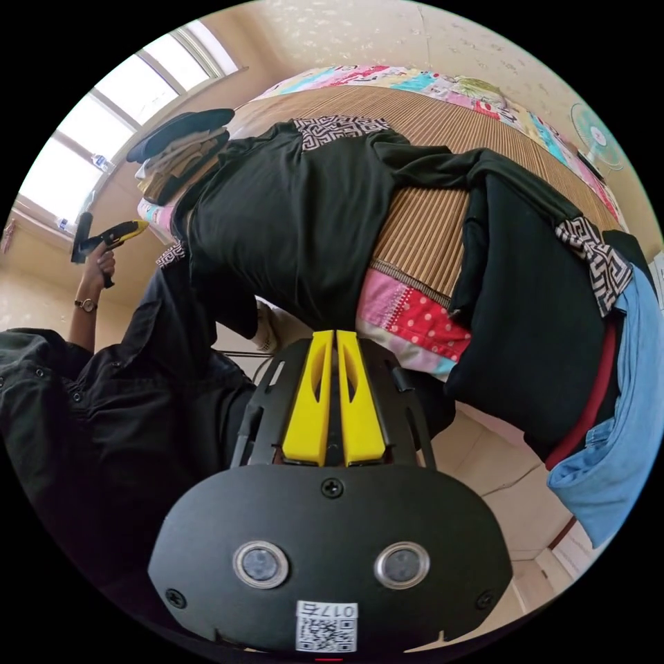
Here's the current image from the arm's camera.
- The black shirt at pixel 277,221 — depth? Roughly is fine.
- Roughly 363 millimeters
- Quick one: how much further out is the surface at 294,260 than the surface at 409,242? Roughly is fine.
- Roughly 55 millimeters
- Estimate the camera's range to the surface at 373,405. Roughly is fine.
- Roughly 76 millimeters
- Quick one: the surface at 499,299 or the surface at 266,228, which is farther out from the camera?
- The surface at 266,228
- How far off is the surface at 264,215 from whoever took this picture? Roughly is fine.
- Roughly 372 millimeters
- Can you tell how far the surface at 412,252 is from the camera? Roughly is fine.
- Roughly 294 millimeters
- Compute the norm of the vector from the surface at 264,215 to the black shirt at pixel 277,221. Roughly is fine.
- Roughly 45 millimeters
